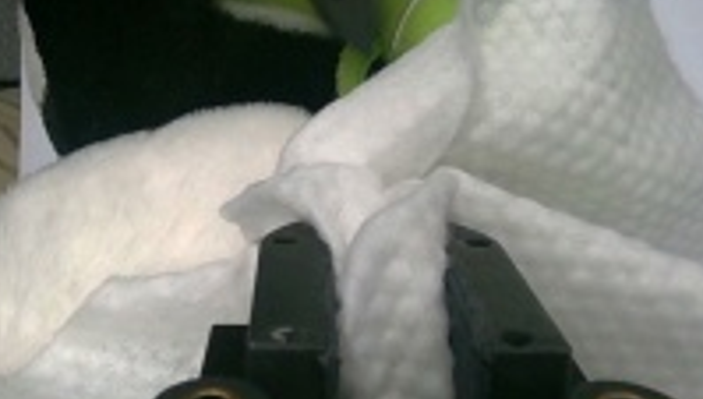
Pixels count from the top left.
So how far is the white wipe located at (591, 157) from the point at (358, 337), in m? It's about 0.039 m.
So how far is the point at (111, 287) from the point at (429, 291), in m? It's about 0.040 m.
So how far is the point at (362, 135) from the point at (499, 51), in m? It's about 0.020 m.
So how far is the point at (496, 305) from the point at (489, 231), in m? It's about 0.018 m.
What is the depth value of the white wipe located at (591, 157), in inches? The camera is 3.8 in from the white wipe located at (591, 157).
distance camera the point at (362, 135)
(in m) Somewhere near 0.092 m.
